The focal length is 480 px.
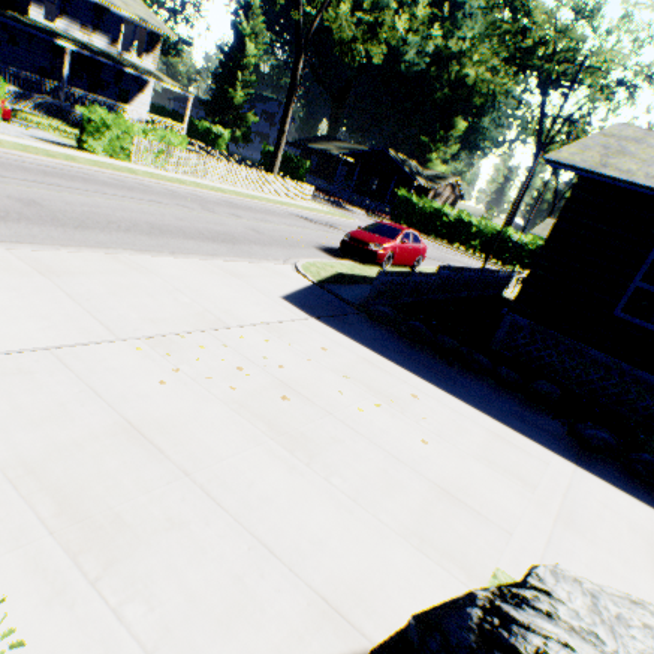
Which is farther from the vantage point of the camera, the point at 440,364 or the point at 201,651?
the point at 440,364

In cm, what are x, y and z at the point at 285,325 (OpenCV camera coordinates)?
(-81, 0, 901)

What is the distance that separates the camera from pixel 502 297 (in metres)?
24.1

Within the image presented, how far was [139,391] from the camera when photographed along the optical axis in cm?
519

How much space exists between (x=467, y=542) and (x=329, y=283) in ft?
30.0

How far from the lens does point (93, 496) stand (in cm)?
358

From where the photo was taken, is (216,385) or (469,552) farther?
(216,385)

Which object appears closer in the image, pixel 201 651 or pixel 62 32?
pixel 201 651

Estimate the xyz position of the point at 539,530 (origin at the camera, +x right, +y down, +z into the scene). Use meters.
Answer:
(2.41, 2.34, 5.51)

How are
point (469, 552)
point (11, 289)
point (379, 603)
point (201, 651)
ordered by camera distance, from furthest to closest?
point (11, 289)
point (469, 552)
point (379, 603)
point (201, 651)

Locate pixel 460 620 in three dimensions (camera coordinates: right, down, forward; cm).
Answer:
(73, 162, 259)

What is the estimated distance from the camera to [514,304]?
12.6 metres

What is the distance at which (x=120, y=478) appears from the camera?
387cm

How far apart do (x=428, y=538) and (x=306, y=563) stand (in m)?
1.47

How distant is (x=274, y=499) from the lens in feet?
14.2

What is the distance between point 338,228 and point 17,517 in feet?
84.6

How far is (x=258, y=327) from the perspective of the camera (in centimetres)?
843

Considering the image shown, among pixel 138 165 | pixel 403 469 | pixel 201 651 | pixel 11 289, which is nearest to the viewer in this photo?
pixel 201 651

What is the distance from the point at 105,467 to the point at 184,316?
3987mm

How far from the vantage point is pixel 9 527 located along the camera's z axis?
120 inches

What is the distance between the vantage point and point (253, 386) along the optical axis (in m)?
6.27

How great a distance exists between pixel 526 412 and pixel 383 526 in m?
5.66

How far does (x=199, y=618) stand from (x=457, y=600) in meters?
1.64
